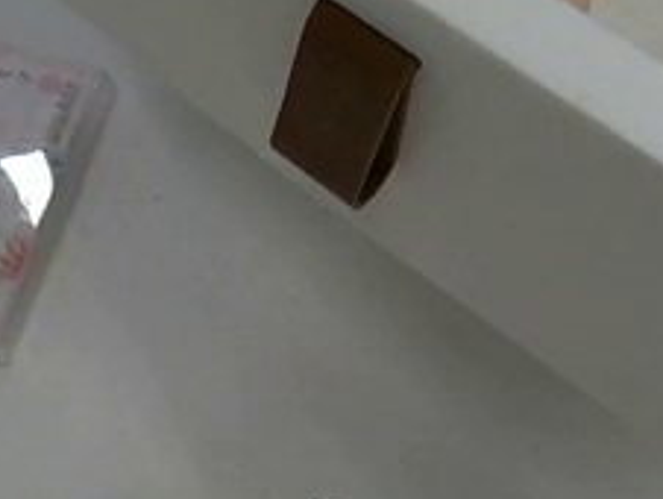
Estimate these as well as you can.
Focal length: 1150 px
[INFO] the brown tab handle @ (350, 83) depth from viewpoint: 18.7cm
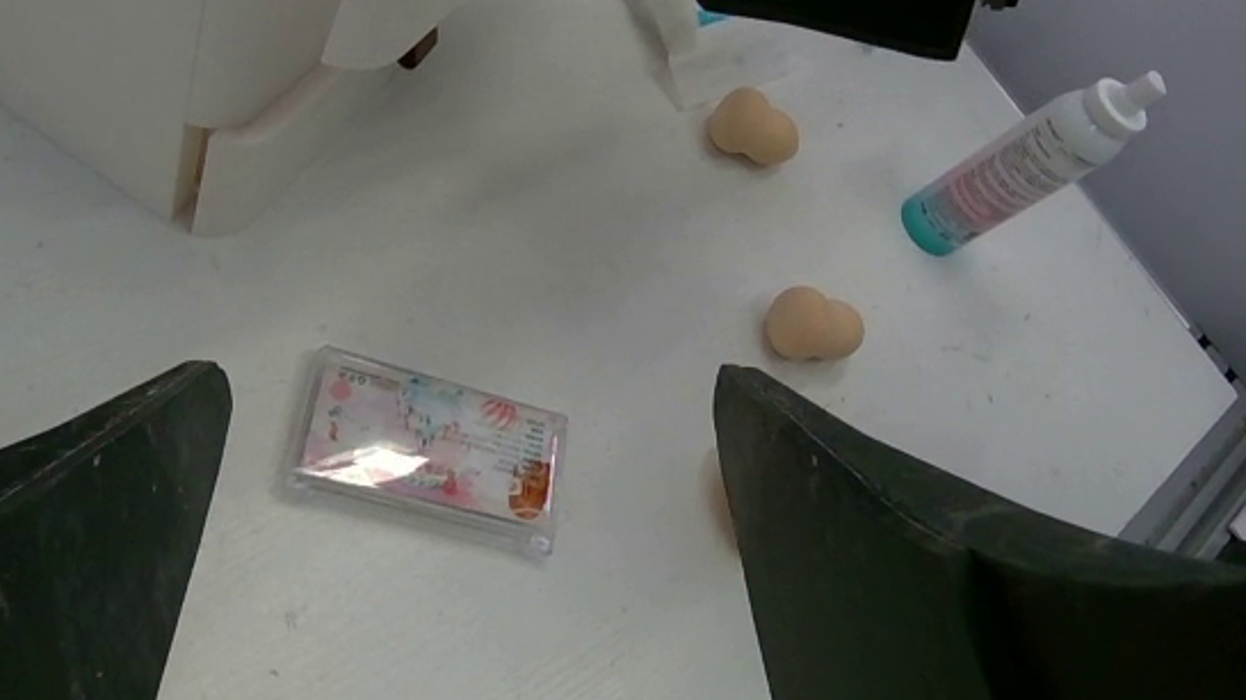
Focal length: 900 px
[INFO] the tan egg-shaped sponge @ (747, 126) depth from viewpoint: 51.9cm
